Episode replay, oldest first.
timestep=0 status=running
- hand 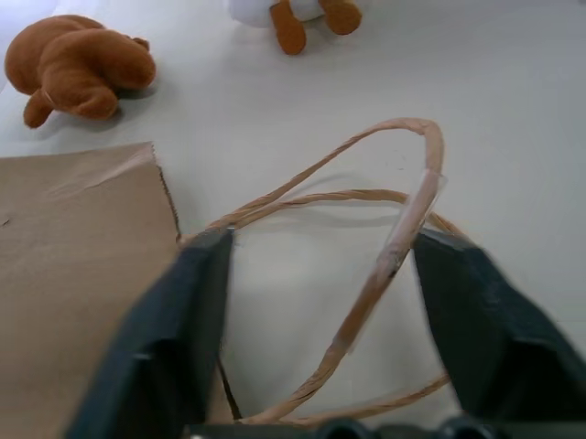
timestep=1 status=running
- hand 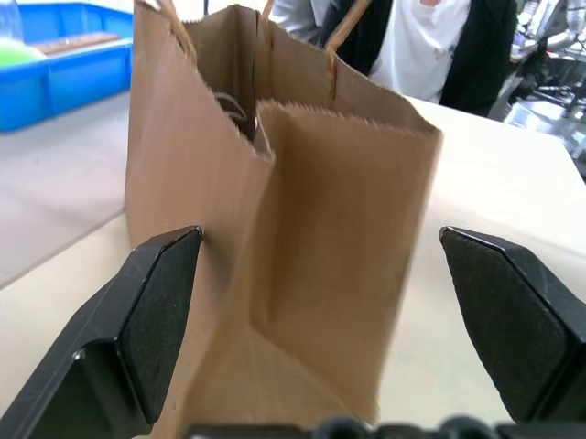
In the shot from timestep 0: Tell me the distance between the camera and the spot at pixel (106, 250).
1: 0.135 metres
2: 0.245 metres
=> 1
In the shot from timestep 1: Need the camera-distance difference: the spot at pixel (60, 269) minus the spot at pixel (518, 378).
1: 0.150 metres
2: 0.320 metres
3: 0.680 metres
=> 1
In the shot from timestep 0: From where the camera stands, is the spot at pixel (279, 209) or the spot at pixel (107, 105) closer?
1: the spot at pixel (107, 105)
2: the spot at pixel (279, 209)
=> 2
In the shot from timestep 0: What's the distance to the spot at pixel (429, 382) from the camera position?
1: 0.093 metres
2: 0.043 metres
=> 1
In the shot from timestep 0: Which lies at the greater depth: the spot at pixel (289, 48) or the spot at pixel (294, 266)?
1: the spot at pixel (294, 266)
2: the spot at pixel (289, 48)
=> 2
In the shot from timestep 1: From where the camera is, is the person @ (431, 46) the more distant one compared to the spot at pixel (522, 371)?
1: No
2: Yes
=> 2
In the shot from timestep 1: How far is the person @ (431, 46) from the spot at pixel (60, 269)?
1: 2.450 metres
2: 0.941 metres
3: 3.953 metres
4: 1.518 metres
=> 2
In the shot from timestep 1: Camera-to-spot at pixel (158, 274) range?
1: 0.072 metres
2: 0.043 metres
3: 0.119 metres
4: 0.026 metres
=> 1
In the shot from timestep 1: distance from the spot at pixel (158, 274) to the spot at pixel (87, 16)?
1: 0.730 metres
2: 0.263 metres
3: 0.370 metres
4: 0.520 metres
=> 1
